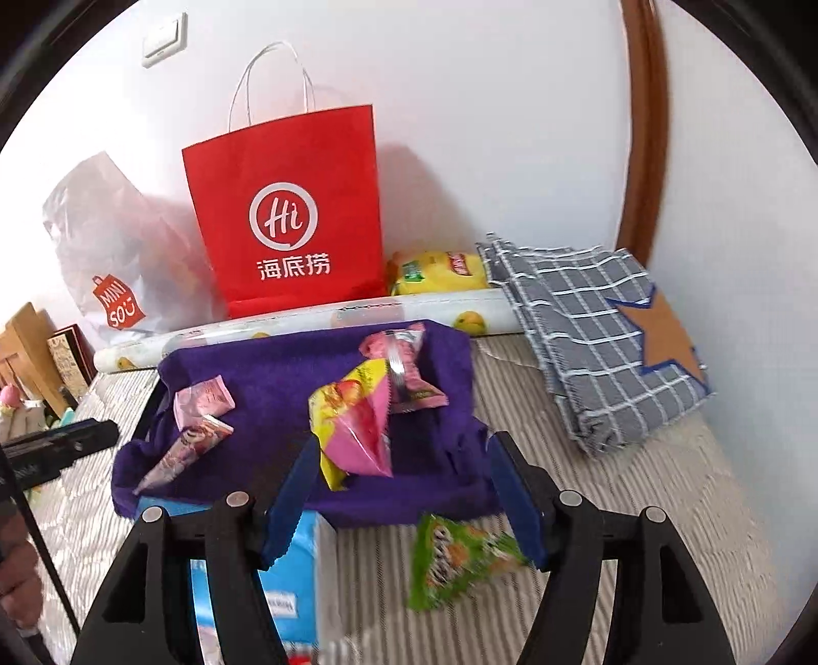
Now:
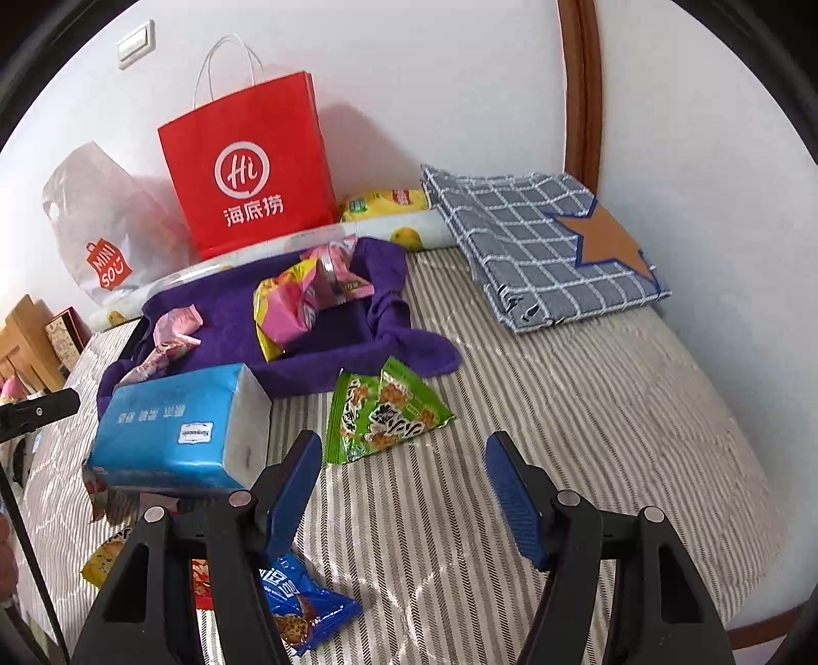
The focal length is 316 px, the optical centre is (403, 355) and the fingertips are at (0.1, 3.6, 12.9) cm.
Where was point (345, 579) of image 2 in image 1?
out of view
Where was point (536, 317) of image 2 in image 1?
[611, 443]
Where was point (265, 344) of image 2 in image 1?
[327, 468]
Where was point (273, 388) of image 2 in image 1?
[341, 524]
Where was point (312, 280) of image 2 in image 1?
[387, 399]
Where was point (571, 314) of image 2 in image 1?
[639, 434]
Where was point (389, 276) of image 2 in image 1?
[459, 380]
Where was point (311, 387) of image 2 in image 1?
[384, 523]
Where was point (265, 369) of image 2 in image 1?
[337, 510]
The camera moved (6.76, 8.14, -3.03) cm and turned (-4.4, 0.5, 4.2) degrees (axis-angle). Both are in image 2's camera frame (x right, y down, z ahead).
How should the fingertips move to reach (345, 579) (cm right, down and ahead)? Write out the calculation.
Same point in image 1: out of view, so can't triangulate
Depth: about 14.9 cm
Right of the camera: about -3.4 cm
Down from the camera: about 13.2 cm
Offset = (right, down, depth) - fingertips = (-3.4, 13.2, 14.9) - (0.1, 3.6, 12.9) = (-3.5, 9.6, 2.0) cm
Is that point where the fingertips would close? no
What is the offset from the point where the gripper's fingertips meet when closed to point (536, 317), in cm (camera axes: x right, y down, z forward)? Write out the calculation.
Same point in image 1: (611, 443)
Lens distortion: too large to triangulate
Depth: about 26.5 cm
Right of the camera: about 12.0 cm
Down from the camera: about -3.4 cm
Offset = (right, down, depth) - fingertips = (12.0, -3.4, 26.5) - (0.1, 3.6, 12.9) = (11.9, -7.0, 13.6) cm
Is that point where the fingertips would close? no
